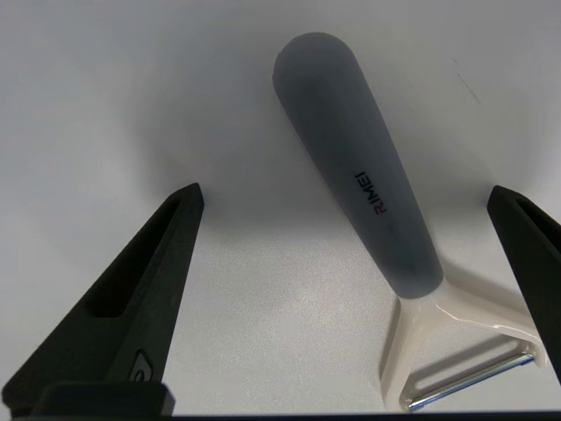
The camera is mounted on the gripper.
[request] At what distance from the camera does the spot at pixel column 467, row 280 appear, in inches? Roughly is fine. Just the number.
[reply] 5
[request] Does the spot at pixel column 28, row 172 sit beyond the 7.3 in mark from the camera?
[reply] No.
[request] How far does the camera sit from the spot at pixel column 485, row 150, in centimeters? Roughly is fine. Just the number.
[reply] 12
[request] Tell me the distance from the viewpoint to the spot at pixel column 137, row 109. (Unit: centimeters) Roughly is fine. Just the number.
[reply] 12
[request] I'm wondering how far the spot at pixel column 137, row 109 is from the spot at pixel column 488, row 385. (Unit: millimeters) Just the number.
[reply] 170
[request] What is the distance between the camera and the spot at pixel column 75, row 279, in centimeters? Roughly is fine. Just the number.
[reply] 14
